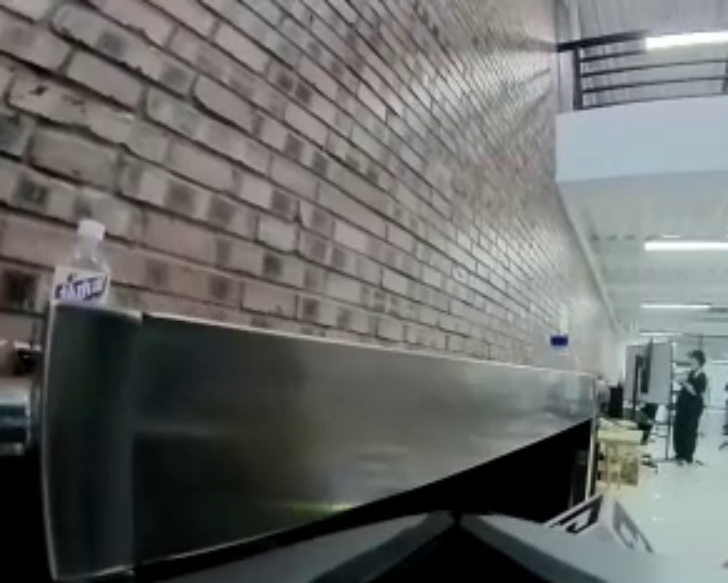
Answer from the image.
The camera sees the surface at (474, 31) at a depth of 4.8 feet.
The z-distance from the camera to the brick wall at (206, 23) is 2.0 feet.
Of the pair the surface at (519, 301) and the surface at (421, 241), the one farther out is the surface at (519, 301).
For the surface at (664, 18) versus the surface at (333, 496), the deeper object is the surface at (664, 18).
The distance from the camera to the surface at (191, 524) is 0.4 feet.
The direct distance between the surface at (333, 496) and the brick wall at (206, 23) works out to 2.5 feet.
